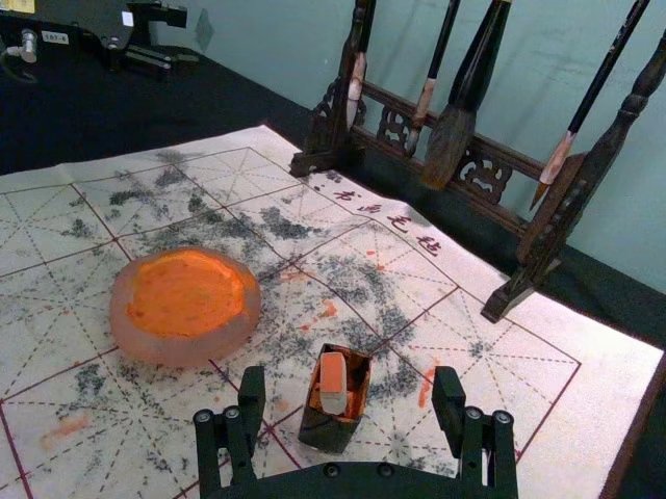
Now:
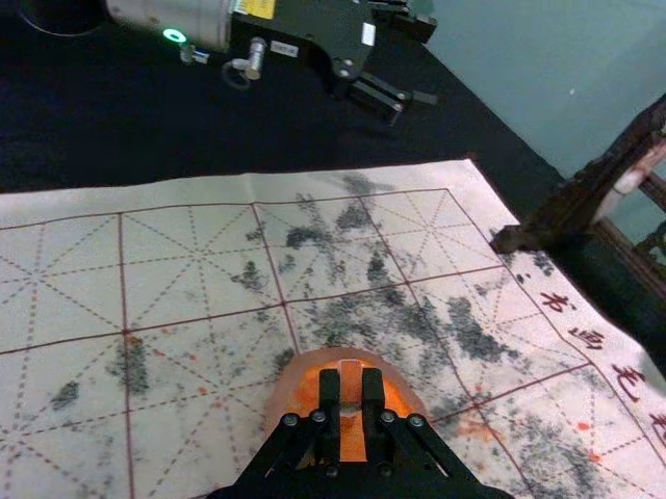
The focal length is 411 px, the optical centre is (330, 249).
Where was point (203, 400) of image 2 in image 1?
[50, 313]
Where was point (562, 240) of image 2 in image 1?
[343, 157]
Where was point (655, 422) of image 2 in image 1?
[420, 240]
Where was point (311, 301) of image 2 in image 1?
[141, 233]
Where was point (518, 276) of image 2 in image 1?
[315, 187]
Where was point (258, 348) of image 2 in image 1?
[98, 272]
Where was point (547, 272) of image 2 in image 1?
[337, 181]
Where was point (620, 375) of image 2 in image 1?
[393, 221]
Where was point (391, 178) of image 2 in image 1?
[199, 148]
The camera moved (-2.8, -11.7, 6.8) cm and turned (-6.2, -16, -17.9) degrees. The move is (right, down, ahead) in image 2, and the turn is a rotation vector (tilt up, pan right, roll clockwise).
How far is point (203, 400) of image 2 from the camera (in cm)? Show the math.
Match in image 1: (50, 313)
Lens distortion: small
Corrected for the turn = (50, 313) rotated by (6.2, 16, 17.9) degrees = (194, 202)
Shift in y = 202 - 400 = -198 px
Pixels from centre = 202 - 249 = -47 px
Depth = (focal length * move down - pixels from centre * move ahead) / shift = (411 * (-11.7) - (-47) * 6.8) / (-198) = (-4808.7 - (-319.6)) / (-198) = -4489.1 / (-198) = 22.7 cm
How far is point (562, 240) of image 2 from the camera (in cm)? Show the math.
Match in image 1: (343, 157)
Lens distortion: small
Corrected for the turn = (343, 157) rotated by (6.2, 16, 17.9) degrees = (501, 131)
Shift in y = 131 - 240 = -109 px
Pixels from centre = 131 - 249 = -118 px
Depth = (focal length * move down - pixels from centre * move ahead) / shift = (411 * (-11.7) - (-118) * 6.8) / (-109) = (-4808.7 - (-802.4)) / (-109) = -4006.3 / (-109) = 36.8 cm
